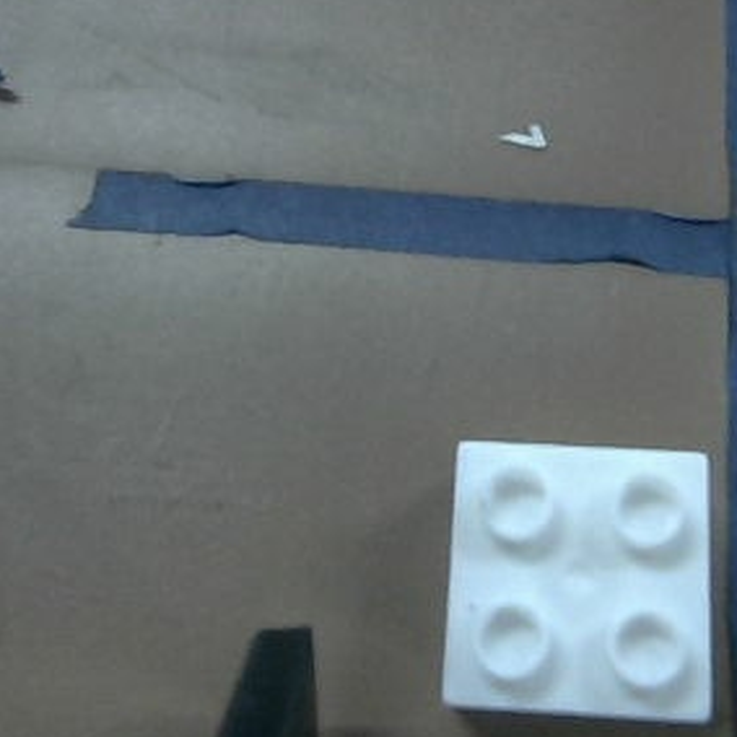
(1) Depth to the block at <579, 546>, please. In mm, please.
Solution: 147 millimetres
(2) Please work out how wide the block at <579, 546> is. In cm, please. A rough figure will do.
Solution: 3 centimetres
